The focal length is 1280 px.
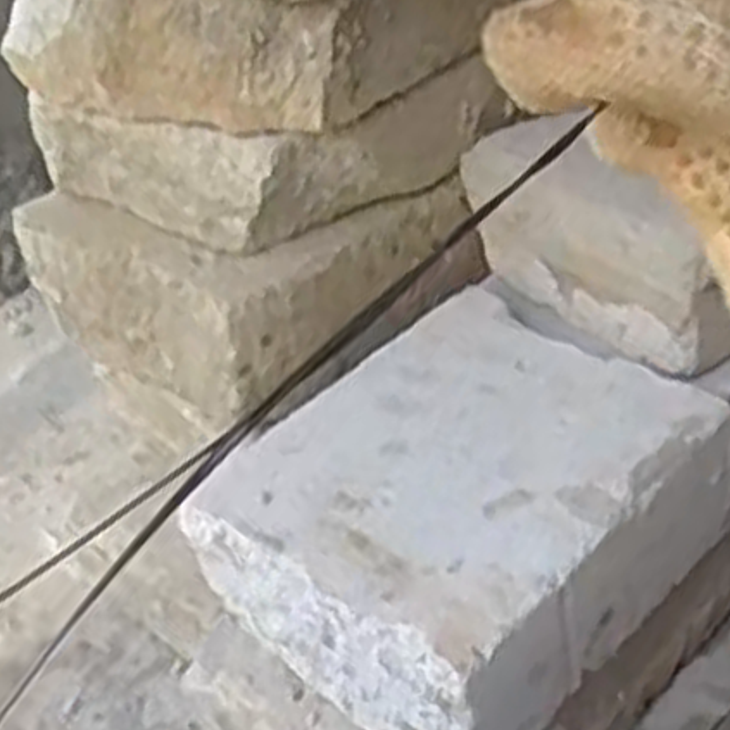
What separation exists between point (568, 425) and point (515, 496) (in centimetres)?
5.7

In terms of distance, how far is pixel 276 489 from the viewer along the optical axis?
0.690 metres

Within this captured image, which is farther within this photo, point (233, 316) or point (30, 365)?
point (30, 365)

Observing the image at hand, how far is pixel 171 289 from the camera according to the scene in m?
0.758

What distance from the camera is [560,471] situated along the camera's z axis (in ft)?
2.158

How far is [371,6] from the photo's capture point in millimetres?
687

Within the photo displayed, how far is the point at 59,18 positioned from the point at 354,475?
30.2 centimetres

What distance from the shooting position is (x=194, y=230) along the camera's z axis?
763mm

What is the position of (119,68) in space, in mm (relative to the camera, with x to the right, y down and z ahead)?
(-135, -165, 722)

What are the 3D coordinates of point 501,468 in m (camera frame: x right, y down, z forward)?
(0.072, 0.054, 0.669)

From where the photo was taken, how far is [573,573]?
24.06 inches

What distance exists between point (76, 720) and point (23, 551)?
0.184 m

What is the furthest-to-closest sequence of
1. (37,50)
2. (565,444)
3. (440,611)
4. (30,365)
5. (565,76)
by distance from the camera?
(30,365), (37,50), (565,444), (440,611), (565,76)

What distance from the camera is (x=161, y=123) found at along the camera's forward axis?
28.94 inches

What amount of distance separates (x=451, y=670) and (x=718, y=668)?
277 mm

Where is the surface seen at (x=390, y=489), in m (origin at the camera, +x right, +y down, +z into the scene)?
(0.014, 0.065, 0.673)

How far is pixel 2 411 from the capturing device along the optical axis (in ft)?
3.638

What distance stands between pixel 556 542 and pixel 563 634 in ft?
0.150

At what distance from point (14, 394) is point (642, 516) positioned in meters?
0.655

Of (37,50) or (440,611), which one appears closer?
(440,611)

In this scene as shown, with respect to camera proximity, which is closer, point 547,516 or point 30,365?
point 547,516

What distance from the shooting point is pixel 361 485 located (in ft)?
2.229

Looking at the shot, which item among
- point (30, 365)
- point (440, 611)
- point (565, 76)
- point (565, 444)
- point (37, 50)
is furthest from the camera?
point (30, 365)
